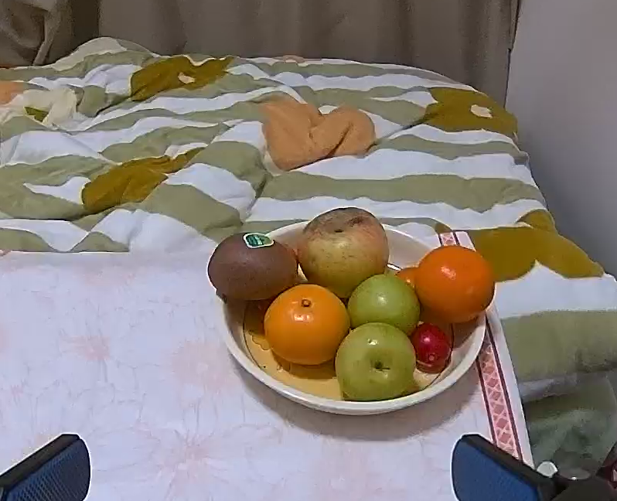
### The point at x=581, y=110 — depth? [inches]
roughly 41.3 in

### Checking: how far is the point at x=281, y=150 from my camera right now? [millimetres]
roughly 985 mm

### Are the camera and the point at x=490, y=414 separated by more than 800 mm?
no

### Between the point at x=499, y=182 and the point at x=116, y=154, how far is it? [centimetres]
roughly 68.1 cm

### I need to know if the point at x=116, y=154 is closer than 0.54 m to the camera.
no

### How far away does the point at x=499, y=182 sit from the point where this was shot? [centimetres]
roughly 94.1 cm

